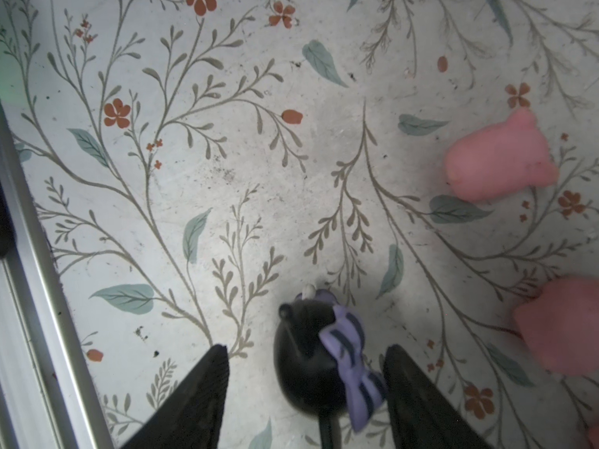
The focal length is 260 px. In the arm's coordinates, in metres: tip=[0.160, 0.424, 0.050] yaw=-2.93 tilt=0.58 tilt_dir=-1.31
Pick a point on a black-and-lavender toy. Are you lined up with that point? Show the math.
Black-and-lavender toy: pixel (311, 362)
Going straight down, the gripper lands at: (304, 359)
Gap right in the image ~ 0.002 m
Gap up in the image ~ 0.005 m
Image right, in the arm's axes = (cos(yaw), sin(yaw)) = (cos(-2.93), sin(-2.93)) = (-0.978, -0.210)
Image up, in the arm's axes = (-sin(yaw), cos(yaw)) = (0.210, -0.978)
Move = gap right * image right + gap up * image up = 0.002 * (-0.978, -0.210) + 0.005 * (0.210, -0.978) = (-0.001, -0.005) m
Target = tip + move = (0.160, 0.424) + (-0.001, -0.005) = (0.159, 0.419) m
Distance to move = sqrt((-0.001)**2 + (-0.005)**2) = 0.005 m
Lined up (within 0.02 m)? 0.005 < 0.02, so yes
